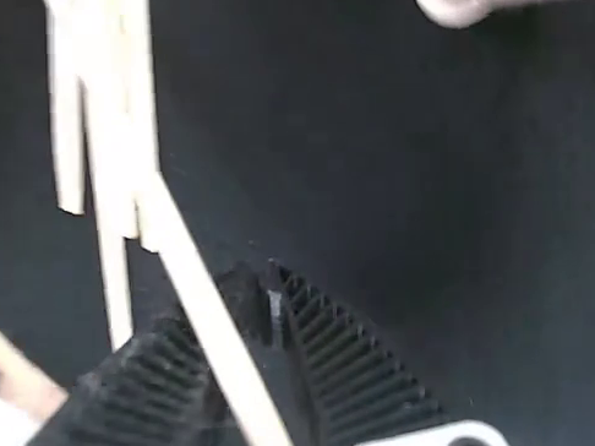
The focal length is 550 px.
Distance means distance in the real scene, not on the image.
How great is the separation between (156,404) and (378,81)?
0.156m

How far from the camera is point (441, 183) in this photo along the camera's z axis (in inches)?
9.00

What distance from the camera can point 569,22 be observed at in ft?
0.741

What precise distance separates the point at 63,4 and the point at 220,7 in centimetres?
5.1

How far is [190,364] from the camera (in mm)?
99

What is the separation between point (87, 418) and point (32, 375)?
0.139m

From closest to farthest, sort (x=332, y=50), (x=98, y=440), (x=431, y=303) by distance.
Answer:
(x=98, y=440), (x=332, y=50), (x=431, y=303)

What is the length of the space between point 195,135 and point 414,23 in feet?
0.305

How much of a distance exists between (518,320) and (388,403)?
0.610 feet

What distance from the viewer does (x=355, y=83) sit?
0.209 m

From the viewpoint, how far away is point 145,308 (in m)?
0.211

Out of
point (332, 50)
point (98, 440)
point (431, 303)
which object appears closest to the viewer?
point (98, 440)

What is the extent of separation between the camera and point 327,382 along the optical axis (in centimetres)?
9.9

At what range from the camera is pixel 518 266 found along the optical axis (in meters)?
0.249

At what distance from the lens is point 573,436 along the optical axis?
28.3cm

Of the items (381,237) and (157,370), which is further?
(381,237)

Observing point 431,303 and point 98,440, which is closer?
point 98,440

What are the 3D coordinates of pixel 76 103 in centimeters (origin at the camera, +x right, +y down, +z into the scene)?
(-7.4, -4.0, 18.6)

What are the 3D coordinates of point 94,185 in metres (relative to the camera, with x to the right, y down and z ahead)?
(-0.071, -0.013, 0.195)

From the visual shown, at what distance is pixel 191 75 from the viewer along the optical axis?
0.194 meters

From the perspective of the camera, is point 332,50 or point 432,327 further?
point 432,327

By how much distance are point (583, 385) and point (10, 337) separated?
257mm

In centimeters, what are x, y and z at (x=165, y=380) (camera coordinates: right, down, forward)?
(-2.2, 2.7, 9.5)
